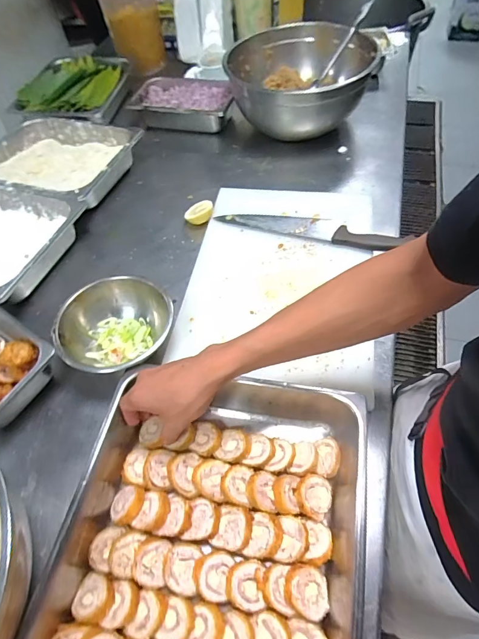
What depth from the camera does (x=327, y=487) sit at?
44.4cm

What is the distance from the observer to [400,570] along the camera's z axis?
0.41 metres

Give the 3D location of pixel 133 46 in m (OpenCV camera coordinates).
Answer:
(-0.344, -0.874, 1.292)

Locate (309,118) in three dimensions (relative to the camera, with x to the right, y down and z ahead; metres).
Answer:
(0.151, -0.429, 0.848)

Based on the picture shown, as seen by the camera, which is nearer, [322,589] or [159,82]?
[322,589]

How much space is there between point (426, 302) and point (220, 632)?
0.39m

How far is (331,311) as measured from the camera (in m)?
0.38

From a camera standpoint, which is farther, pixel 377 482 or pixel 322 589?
pixel 377 482

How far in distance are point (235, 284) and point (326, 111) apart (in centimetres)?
46.3

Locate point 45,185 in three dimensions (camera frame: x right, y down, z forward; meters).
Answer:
(-0.418, -0.284, 0.835)

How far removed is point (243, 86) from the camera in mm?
850

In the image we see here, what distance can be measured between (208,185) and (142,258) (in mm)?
251

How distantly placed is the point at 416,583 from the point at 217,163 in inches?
33.92

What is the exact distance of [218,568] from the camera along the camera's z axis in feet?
1.29

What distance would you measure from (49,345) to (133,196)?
45.2cm

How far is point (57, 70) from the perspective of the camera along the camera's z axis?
119.8 centimetres

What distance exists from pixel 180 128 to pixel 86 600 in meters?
1.02

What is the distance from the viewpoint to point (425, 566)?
370 millimetres

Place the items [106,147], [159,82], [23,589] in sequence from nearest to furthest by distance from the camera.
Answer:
[23,589]
[106,147]
[159,82]

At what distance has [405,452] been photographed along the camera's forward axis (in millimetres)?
416

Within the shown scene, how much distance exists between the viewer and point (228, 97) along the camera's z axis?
1.00 meters

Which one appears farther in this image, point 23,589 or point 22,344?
point 22,344

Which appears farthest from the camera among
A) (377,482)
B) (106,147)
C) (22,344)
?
(106,147)
